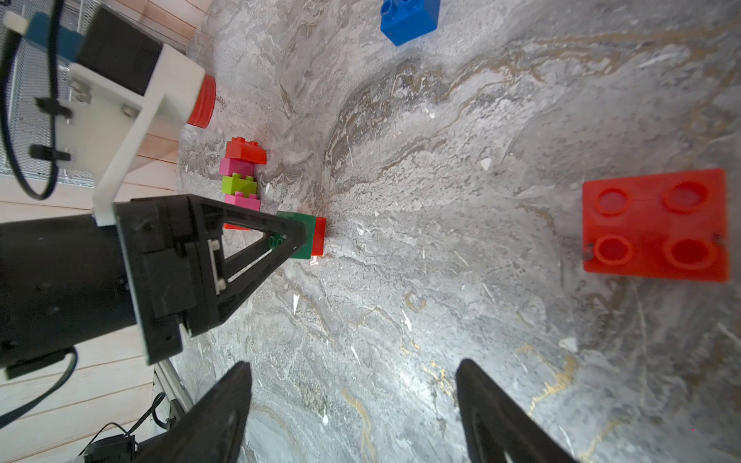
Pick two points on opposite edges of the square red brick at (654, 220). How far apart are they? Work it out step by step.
True size ~ 3.1 cm
Edge pixels: (653, 175), (657, 277)
Apparent size = sqrt((657 - 653)**2 + (277 - 175)**2) = 102 px
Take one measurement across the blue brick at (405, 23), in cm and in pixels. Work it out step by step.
True size ~ 3.7 cm
Edge pixels: (380, 23), (437, 23)
Apparent size = 437 - 380 = 57 px
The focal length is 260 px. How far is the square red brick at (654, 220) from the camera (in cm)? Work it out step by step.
Depth = focal length * true size / apparent size = 260 * 3.1 / 102 = 7.9 cm
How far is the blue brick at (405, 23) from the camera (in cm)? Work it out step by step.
Depth = focal length * true size / apparent size = 260 * 3.7 / 57 = 16.9 cm
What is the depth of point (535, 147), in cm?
12.6
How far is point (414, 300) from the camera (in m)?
0.17
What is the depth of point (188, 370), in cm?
48.6
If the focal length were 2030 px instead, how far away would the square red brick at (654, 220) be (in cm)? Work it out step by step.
Depth = focal length * true size / apparent size = 2030 * 3.1 / 102 = 61.7 cm
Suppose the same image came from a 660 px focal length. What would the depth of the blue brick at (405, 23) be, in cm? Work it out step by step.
Depth = focal length * true size / apparent size = 660 * 3.7 / 57 = 42.8 cm
